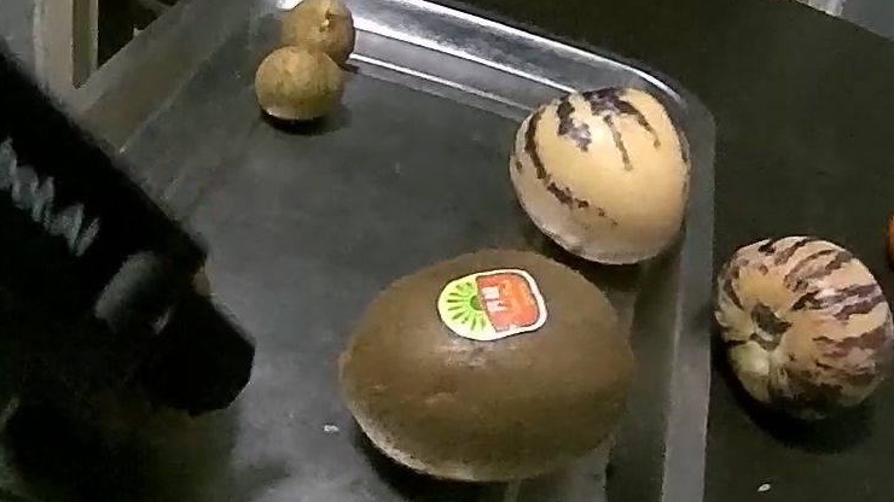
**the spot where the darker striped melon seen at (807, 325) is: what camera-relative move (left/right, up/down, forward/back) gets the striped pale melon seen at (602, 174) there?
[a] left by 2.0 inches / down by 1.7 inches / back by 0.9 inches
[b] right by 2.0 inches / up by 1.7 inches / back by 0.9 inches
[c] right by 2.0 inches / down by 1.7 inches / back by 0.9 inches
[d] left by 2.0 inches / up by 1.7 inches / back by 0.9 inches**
[c] right by 2.0 inches / down by 1.7 inches / back by 0.9 inches

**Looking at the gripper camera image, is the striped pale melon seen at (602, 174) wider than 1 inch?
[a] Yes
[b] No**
[a] Yes

